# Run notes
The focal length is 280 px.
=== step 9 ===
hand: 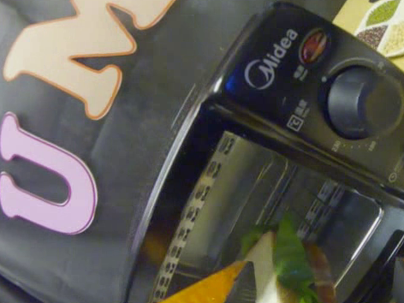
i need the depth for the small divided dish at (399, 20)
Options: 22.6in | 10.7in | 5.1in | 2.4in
10.7in
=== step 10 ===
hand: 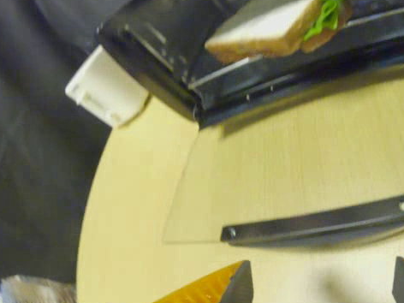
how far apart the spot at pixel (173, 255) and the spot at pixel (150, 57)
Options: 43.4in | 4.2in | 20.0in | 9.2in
9.2in
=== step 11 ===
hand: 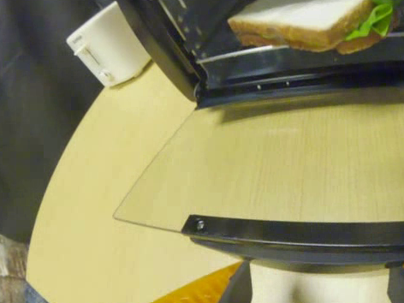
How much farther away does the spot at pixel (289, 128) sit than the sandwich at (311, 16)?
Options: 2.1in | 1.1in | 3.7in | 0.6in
3.7in
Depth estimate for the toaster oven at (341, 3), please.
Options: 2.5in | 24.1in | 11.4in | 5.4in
5.4in
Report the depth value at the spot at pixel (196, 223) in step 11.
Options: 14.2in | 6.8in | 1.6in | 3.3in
6.8in
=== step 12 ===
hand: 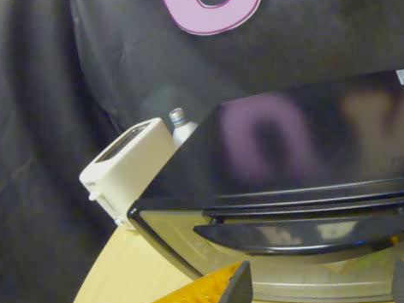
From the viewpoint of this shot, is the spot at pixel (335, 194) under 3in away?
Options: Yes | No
No
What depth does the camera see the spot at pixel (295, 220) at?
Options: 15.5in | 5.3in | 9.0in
5.3in
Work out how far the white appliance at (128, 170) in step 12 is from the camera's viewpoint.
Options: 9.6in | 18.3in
18.3in
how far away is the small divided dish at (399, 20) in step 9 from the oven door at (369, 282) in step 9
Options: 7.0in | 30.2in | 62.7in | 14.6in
14.6in
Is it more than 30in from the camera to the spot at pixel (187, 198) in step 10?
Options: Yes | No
No
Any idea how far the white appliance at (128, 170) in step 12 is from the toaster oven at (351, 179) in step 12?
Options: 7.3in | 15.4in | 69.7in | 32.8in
15.4in
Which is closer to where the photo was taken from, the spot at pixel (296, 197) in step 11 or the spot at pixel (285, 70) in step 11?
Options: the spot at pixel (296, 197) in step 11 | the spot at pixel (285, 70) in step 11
the spot at pixel (296, 197) in step 11
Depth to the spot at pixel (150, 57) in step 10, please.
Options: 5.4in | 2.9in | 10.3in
10.3in
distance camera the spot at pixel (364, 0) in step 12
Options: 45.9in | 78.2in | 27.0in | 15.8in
15.8in
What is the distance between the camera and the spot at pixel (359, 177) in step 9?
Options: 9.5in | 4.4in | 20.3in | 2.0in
4.4in
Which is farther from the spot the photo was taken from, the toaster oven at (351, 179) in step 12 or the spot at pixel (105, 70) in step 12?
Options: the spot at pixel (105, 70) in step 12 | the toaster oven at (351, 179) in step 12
the spot at pixel (105, 70) in step 12
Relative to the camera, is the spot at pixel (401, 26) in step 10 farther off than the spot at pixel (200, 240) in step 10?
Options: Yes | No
No
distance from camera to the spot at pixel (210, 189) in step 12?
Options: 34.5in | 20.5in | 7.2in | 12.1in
7.2in
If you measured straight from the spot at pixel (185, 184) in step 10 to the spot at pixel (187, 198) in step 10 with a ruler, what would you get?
0.8in.
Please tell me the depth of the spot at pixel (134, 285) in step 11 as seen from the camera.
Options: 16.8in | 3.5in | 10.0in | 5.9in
10.0in
